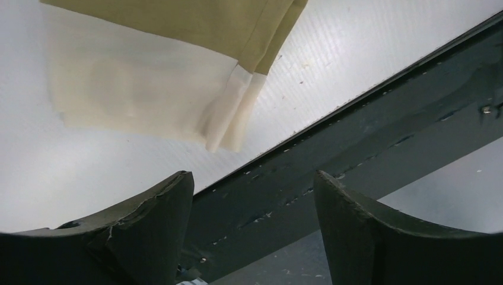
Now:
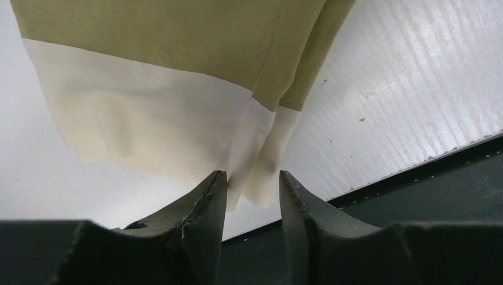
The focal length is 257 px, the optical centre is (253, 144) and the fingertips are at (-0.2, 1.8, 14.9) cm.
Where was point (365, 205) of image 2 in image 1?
[301, 146]
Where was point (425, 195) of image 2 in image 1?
[334, 134]
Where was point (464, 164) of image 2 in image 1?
[353, 111]
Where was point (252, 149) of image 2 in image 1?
[232, 104]
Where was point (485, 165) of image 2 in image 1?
[363, 111]
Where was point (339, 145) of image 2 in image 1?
[287, 101]
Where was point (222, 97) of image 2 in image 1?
[214, 64]
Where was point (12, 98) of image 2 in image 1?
out of view
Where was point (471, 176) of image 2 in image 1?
[356, 118]
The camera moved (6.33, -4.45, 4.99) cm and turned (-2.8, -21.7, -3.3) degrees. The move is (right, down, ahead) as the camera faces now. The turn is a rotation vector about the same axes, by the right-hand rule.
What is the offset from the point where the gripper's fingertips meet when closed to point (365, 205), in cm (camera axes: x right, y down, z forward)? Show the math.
In image 1: (301, 146)
Lens distortion: small
Without the rotation = (301, 146) rotated by (2.8, 21.7, 3.3) degrees = (416, 139)
Parallax in y = 139 - 205 = -66 px
Pixels from centre = 139 - 144 = -5 px
Depth = (focal length * move down - pixels from centre * move ahead) / parallax = (257 * (-4.45) - (-5) * 4.99) / (-66) = (-1143.65 - (-24.95)) / (-66) = -1118.7 / (-66) = 16.9 cm
Right of the camera = (x - centre x) * depth / focal length = (365 - 253) * 16.9 / 257 = 7.4 cm
Down from the camera = (y - centre y) * depth / focal length = (205 - 144) * 16.9 / 257 = 4.0 cm
From the fingertips = (right, down, depth) - fingertips = (7.4, 4.0, 16.9) - (-0.2, 1.8, 14.9) = (7.6, 2.2, 2.0) cm
Between the fingers? no
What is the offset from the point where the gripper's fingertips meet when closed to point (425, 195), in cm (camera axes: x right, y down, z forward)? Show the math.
In image 1: (334, 134)
Lens distortion: small
Without the rotation = (334, 134) rotated by (2.8, 21.7, 3.3) degrees = (464, 127)
Parallax in y = 127 - 195 = -68 px
Pixels from centre = 127 - 144 = -17 px
Depth = (focal length * move down - pixels from centre * move ahead) / parallax = (257 * (-4.45) - (-17) * 4.99) / (-68) = (-1143.65 - (-84.83)) / (-68) = -1058.82 / (-68) = 15.6 cm
Right of the camera ≈ 10.7 cm
Down from the camera ≈ 3.2 cm
From the fingertips = (right, down, depth) - fingertips = (10.7, 3.2, 15.6) - (-0.2, 1.8, 14.9) = (10.9, 1.4, 0.7) cm
Between the fingers? no
